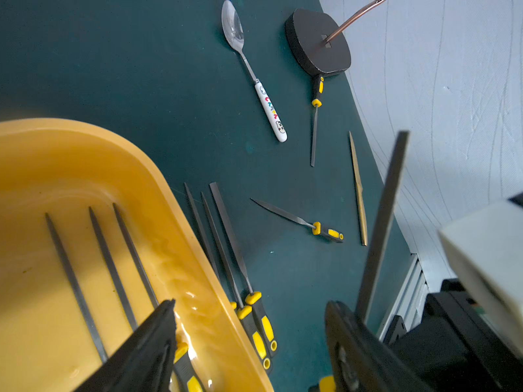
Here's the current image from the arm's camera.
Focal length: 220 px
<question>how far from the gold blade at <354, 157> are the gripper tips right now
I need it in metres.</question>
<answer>About 0.410 metres from the gold blade at <354, 157>.</answer>
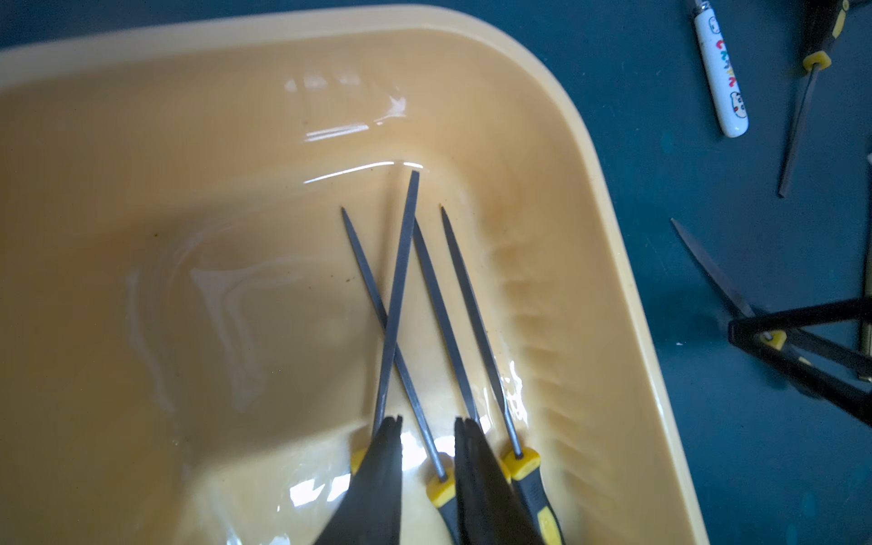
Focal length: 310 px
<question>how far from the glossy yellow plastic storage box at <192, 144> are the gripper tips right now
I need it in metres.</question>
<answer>About 0.112 metres from the glossy yellow plastic storage box at <192, 144>.</answer>
